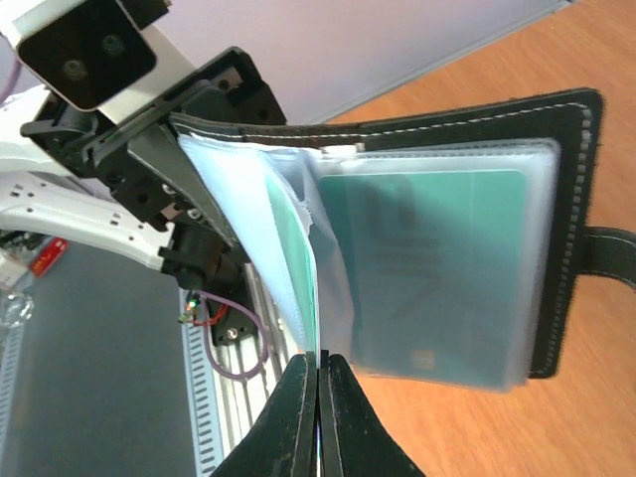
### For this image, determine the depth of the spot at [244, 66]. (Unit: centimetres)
Approx. 20.2 cm

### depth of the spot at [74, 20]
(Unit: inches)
Approx. 5.6 in

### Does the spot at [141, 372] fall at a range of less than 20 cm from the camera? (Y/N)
N

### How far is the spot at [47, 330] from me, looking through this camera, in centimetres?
Approx. 70.9 cm

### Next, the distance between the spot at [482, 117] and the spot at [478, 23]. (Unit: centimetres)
Approx. 77.2 cm

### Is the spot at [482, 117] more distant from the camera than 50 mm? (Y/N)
Y

